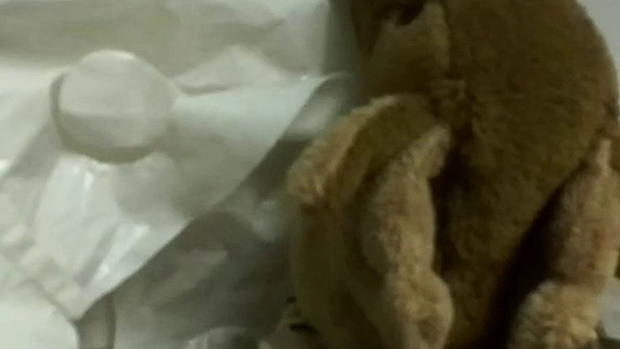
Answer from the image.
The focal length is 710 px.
What is the distance between the camera and point <95, 207>? (Unit: centimeters)
Answer:
about 13.0 centimetres
What's the range from the camera to point <435, 40>? (Unit: centimeters)
Answer:
about 12.1 centimetres
Estimate the true distance between point <435, 40> and point <322, 209>. (Unit: centimeters)
Answer:
about 3.4 centimetres
